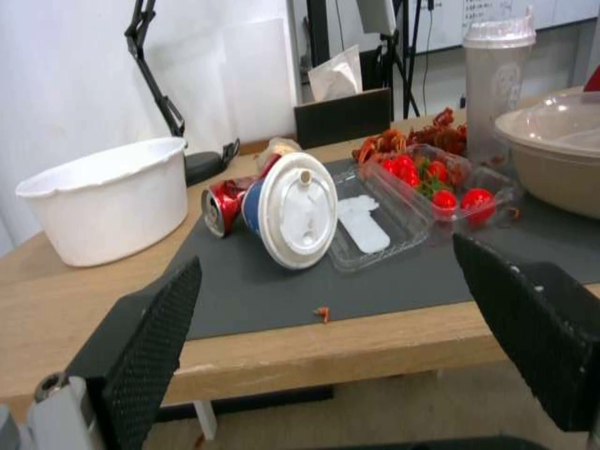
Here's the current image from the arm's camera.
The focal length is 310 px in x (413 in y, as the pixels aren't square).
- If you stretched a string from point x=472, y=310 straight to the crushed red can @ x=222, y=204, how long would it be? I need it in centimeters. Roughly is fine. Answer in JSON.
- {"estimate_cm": 29}
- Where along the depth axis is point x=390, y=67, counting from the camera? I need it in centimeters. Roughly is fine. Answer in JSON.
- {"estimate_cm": 195}
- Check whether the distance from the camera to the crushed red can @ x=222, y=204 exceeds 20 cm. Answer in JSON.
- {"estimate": true}
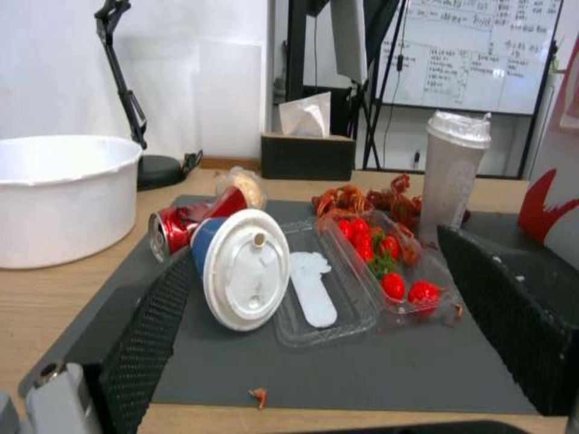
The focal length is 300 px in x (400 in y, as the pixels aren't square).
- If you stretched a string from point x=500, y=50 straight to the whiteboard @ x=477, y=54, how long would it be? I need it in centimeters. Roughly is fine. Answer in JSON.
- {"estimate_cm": 20}
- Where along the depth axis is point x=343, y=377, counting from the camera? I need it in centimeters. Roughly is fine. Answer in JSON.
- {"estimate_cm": 26}
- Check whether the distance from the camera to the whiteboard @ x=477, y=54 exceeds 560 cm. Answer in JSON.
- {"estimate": false}
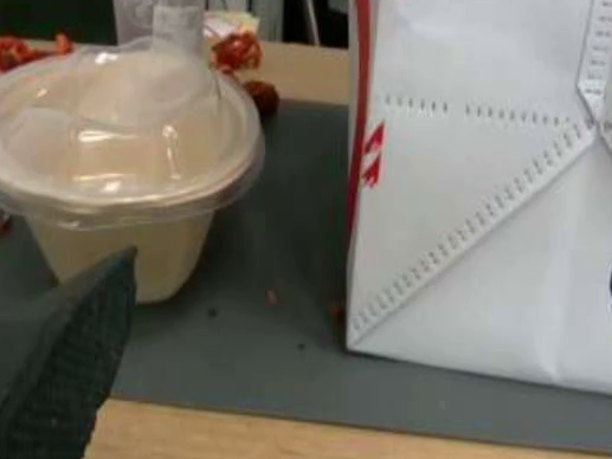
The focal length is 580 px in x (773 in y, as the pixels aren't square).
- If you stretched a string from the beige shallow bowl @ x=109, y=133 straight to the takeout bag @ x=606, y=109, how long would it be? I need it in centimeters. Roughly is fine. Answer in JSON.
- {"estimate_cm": 22}
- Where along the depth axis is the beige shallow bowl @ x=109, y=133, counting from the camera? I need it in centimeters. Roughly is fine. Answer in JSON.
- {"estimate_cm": 28}
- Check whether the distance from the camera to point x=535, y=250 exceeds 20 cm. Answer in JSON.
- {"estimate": true}
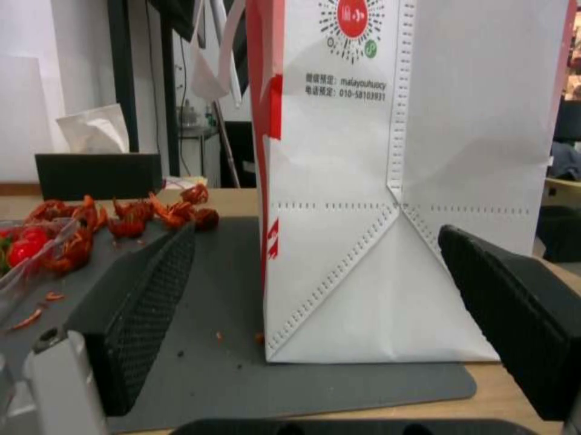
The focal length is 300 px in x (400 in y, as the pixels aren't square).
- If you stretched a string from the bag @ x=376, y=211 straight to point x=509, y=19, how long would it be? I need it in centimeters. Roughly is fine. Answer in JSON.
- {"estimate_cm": 13}
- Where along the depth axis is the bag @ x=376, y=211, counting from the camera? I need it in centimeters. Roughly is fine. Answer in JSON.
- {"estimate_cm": 22}
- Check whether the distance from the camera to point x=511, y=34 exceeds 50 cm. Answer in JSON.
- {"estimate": false}
